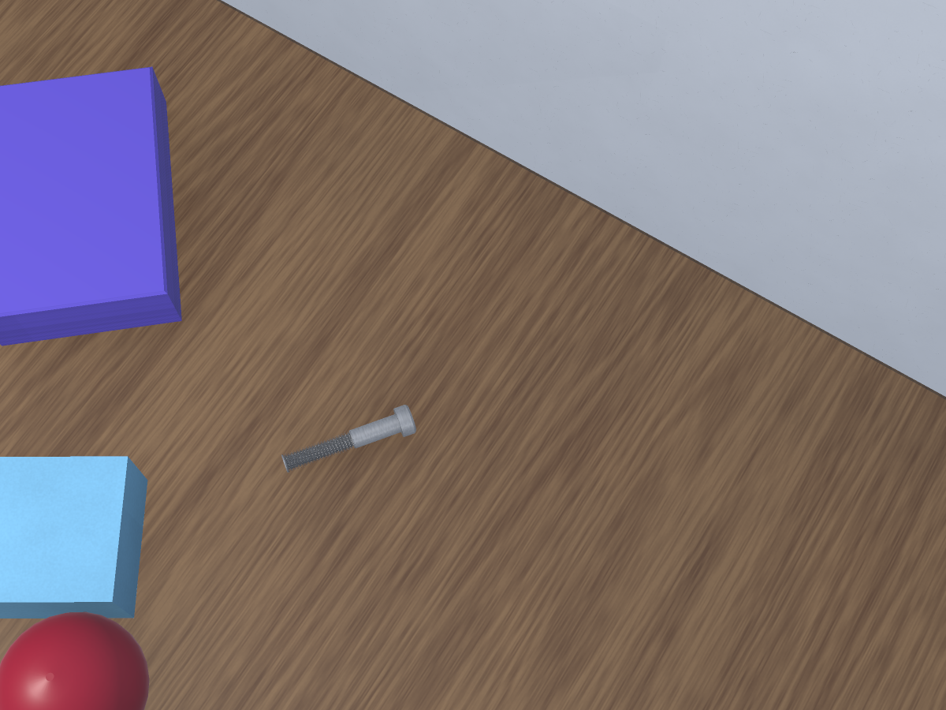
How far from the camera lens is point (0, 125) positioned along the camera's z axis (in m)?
0.396

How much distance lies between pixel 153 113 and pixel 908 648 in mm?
285

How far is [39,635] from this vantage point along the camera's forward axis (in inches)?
12.61

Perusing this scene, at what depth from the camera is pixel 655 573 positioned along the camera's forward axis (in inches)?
14.28

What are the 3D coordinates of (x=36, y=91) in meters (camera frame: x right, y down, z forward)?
(-0.143, -0.086, 0.401)

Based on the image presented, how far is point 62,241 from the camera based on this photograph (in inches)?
14.95

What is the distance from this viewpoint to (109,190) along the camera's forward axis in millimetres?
387

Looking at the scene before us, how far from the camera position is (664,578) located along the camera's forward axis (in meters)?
0.362

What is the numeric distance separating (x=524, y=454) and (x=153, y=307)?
124 millimetres

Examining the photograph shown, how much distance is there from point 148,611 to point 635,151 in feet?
1.789

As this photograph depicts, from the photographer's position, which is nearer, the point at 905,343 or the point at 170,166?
the point at 170,166

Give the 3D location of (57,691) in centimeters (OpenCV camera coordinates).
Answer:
(-10.5, 8.5, 31.1)

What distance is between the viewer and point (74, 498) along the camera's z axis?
1.137 feet

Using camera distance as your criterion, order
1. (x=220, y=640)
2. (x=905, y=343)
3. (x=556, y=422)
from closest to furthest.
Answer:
(x=220, y=640), (x=556, y=422), (x=905, y=343)

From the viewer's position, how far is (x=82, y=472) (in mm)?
349

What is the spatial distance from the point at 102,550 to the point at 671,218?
59.5cm

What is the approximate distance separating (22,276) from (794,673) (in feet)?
0.849

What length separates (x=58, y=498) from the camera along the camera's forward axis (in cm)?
34.6

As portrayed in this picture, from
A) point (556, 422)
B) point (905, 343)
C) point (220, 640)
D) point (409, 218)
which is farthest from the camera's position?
point (905, 343)

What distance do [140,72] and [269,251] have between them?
0.238 ft

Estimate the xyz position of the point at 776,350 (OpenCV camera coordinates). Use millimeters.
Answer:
(97, -1, 390)

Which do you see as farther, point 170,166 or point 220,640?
point 170,166
